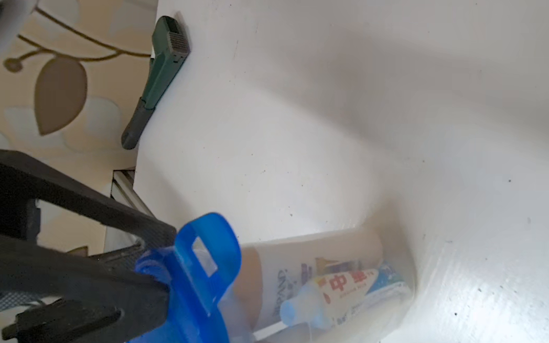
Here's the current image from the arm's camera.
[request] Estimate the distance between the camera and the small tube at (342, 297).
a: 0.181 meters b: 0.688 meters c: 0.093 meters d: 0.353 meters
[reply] a
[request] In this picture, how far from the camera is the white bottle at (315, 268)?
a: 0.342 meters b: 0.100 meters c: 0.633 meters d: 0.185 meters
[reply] d
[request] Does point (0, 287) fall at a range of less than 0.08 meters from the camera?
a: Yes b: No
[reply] b
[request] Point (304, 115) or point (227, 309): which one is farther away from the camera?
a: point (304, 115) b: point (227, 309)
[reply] a
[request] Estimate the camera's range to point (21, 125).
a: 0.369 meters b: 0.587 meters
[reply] b
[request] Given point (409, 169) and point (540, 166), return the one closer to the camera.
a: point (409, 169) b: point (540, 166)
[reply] b
